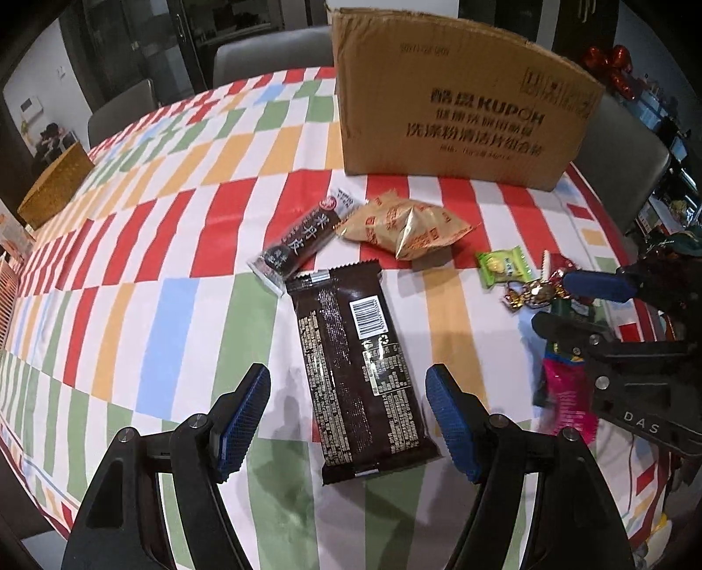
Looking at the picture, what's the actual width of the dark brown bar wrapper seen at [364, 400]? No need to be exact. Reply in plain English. Something like 53 millimeters.
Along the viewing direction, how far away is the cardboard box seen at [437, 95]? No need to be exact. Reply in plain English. Roughly 147 millimeters.
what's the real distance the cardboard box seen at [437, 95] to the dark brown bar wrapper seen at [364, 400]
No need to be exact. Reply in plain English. It's about 208 millimeters.
